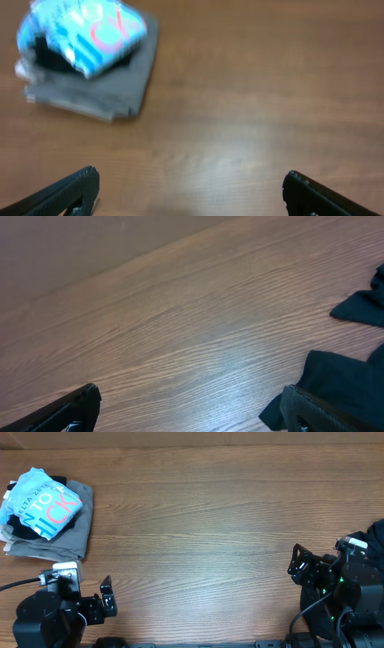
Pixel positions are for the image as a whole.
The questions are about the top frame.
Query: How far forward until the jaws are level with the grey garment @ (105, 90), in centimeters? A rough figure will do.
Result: about 29 centimeters
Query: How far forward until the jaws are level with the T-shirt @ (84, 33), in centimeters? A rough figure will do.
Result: about 30 centimeters
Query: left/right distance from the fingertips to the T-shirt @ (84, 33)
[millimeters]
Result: 197 millimeters to the left
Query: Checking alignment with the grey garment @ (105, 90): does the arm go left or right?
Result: left
